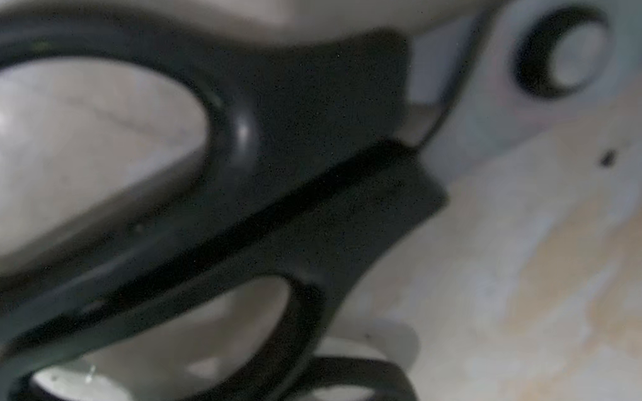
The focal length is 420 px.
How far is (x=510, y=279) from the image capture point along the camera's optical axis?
3.34 inches

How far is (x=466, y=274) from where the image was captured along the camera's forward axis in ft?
0.266

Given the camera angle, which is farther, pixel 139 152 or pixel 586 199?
pixel 586 199

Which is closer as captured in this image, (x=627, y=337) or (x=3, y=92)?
(x=3, y=92)

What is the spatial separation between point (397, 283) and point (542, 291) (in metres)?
0.027

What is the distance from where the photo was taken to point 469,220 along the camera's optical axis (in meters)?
0.076

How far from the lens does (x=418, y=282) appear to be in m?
0.079

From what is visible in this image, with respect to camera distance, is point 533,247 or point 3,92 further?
point 533,247

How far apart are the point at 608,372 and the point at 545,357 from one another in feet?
0.056

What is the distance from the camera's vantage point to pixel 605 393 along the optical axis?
112 millimetres

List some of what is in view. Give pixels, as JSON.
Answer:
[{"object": "black-handled scissors", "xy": [296, 147]}]

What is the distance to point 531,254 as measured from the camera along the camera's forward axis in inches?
3.26

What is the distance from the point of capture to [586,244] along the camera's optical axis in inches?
3.34

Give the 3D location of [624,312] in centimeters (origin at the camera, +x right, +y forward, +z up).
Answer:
(5.4, 9.7, -2.0)

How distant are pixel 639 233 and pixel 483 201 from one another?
0.029 metres

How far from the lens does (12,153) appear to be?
0.047m

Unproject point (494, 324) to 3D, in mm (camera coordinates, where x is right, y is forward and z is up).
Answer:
(30, 90, -22)
